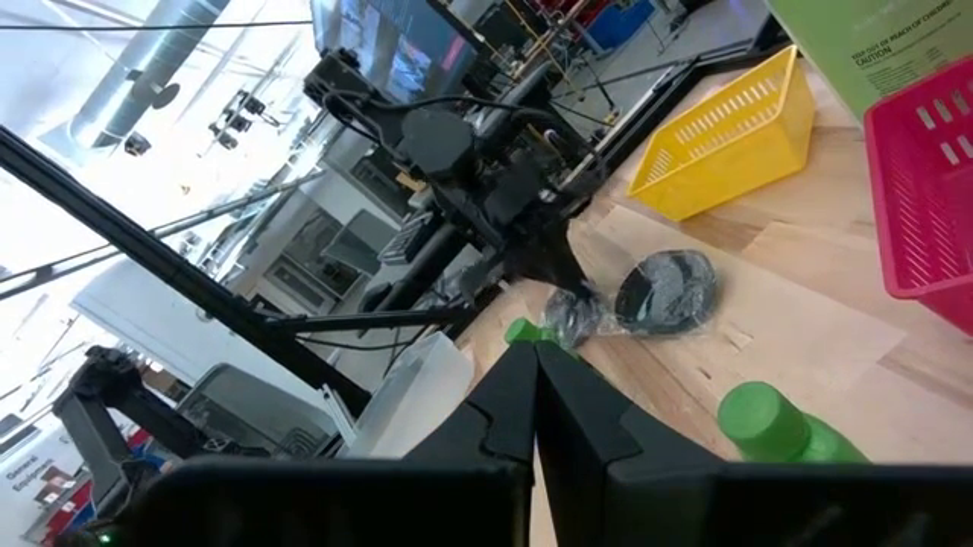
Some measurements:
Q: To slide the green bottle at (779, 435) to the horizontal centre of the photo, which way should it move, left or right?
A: Left.
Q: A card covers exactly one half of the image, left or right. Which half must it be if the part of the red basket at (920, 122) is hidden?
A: Right.
